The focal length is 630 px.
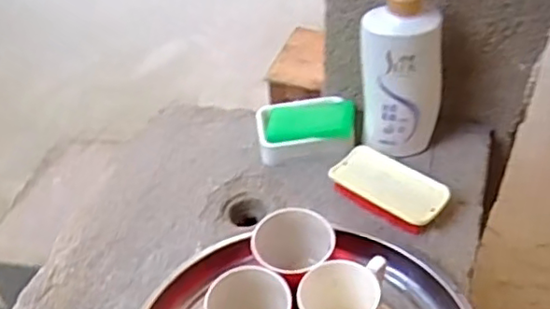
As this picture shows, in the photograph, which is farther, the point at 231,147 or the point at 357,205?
the point at 231,147

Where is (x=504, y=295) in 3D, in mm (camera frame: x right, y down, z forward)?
(532, 326, 1414)

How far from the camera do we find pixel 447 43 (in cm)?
76.3

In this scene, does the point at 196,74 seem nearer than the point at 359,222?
No

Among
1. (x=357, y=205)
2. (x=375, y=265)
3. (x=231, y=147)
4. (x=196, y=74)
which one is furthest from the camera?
(x=196, y=74)

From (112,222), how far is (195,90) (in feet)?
4.267

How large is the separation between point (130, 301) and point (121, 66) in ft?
4.614

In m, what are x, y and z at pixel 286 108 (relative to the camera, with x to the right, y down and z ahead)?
(0.015, -0.057, 0.826)

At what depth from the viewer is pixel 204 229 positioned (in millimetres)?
749

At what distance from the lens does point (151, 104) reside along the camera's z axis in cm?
193.6

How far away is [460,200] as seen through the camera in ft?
2.415

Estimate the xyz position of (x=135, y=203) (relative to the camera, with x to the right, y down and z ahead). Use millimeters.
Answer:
(-171, 61, 782)

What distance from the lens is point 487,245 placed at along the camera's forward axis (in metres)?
1.487

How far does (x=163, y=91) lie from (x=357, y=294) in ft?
4.812

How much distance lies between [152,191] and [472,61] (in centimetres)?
42.3

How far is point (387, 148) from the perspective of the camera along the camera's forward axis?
0.792 meters

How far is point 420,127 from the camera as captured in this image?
76.8 centimetres

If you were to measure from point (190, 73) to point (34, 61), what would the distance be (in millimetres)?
513

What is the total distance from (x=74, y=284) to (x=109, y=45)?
1440 millimetres

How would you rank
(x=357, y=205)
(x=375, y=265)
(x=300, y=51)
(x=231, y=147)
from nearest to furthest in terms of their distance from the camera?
(x=375, y=265) → (x=357, y=205) → (x=231, y=147) → (x=300, y=51)

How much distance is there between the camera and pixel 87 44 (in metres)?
2.020

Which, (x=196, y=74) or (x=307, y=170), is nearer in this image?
(x=307, y=170)

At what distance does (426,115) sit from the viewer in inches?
29.77
